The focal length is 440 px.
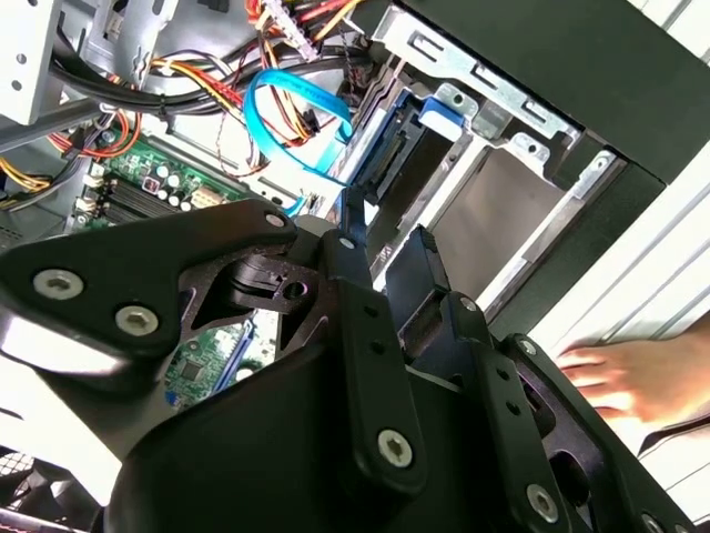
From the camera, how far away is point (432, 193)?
7.28 inches

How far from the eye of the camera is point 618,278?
0.383 meters

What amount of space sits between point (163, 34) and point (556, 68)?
25.5 cm

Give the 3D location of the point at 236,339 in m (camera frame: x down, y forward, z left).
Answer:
(0.067, 0.392, 0.104)

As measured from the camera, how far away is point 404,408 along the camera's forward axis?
0.073 meters

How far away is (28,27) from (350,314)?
0.503ft

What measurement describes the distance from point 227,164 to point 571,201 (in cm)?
24.2

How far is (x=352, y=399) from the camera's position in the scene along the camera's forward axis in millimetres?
70

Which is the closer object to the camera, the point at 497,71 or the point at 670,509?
the point at 670,509

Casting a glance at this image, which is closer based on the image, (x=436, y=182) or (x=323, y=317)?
(x=323, y=317)

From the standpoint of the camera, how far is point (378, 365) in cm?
7.9

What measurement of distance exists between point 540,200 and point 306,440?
6.44 inches

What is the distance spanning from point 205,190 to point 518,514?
30.4cm

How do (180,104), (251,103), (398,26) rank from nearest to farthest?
(398,26)
(251,103)
(180,104)

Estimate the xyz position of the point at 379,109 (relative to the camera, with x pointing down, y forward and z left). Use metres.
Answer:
(-0.062, 0.175, -0.011)

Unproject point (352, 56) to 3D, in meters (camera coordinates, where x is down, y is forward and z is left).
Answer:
(-0.115, 0.241, 0.001)

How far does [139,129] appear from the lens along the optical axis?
0.292 meters

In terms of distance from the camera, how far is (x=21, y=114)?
0.161 metres

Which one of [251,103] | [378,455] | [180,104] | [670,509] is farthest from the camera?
[180,104]

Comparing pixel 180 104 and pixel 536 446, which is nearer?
pixel 536 446

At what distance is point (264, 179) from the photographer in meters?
0.332

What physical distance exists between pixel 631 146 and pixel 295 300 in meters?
0.132

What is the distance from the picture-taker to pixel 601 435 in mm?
98
